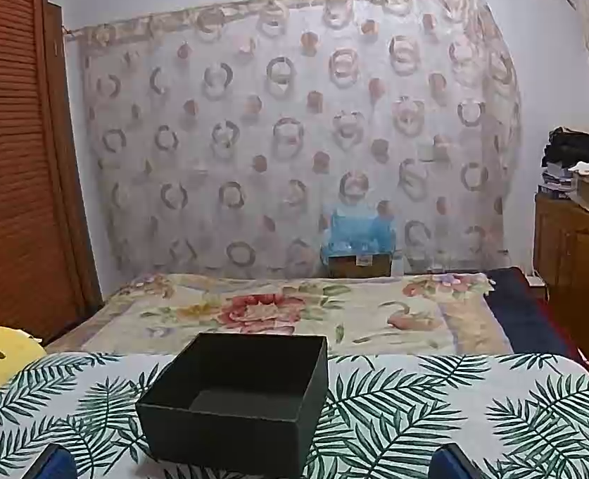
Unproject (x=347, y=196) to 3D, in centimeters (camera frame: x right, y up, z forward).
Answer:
(27.1, 22.7, 222.8)

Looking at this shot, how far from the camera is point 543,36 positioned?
1878 mm

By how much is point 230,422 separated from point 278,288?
1.228m

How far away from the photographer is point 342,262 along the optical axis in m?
2.057

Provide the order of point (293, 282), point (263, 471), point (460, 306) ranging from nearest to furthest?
point (263, 471) → point (460, 306) → point (293, 282)

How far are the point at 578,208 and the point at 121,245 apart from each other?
2.380 meters

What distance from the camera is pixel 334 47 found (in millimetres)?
2057

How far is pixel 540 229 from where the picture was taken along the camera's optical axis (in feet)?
6.758

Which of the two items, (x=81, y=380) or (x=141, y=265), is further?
(x=141, y=265)

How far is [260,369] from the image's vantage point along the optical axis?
394 mm

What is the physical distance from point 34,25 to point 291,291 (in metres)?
1.323

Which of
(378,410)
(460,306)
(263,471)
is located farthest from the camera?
(460,306)

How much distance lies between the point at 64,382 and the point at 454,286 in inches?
50.48

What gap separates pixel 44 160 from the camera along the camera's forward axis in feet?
4.182

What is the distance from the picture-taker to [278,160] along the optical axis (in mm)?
2212

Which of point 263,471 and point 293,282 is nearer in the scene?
point 263,471

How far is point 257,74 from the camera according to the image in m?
2.123

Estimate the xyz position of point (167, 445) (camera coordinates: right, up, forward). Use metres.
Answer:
(-0.098, -0.157, 0.297)

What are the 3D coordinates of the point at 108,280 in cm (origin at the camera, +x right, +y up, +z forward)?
(-110.9, -21.4, 242.9)

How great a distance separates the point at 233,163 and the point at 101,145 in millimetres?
769

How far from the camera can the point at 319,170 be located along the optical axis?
221.1 cm

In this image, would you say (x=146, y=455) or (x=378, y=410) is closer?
(x=146, y=455)

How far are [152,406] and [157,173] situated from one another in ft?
6.987
